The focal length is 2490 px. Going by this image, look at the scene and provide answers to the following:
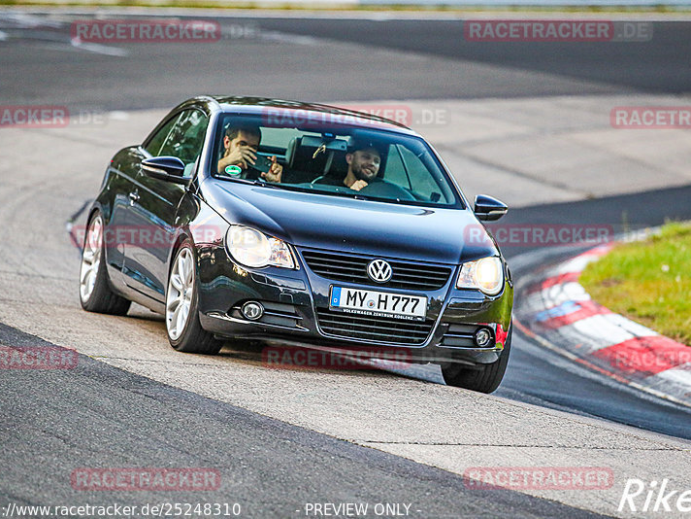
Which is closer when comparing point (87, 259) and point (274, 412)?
point (274, 412)

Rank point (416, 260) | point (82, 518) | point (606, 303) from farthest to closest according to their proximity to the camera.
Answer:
point (606, 303) → point (416, 260) → point (82, 518)

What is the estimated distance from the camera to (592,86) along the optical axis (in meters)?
51.7

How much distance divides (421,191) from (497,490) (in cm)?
633

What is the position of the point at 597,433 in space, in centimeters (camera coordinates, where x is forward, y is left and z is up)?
(1318, -134, -92)

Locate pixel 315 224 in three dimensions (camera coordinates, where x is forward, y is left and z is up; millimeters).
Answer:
(14423, 172, 200)

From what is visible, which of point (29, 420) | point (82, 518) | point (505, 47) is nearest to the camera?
point (82, 518)

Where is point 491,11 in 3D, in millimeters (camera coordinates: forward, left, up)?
(76228, -4480, 7606)

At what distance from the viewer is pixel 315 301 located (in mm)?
14079

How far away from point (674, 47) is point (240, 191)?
5050 cm

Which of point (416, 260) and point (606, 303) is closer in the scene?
point (416, 260)

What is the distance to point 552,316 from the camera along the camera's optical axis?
73.4 ft

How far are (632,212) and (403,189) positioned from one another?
17.1m

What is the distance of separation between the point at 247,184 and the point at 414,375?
2.06 m

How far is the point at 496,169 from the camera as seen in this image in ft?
120

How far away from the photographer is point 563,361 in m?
19.5

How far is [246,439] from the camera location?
36.6 feet

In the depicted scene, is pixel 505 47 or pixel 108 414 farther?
pixel 505 47

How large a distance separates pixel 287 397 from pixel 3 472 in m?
3.34

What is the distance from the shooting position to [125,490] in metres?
9.67

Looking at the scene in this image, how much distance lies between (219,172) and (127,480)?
6.25 m

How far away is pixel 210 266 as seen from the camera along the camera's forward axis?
565 inches

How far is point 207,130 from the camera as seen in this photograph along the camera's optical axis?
1661cm
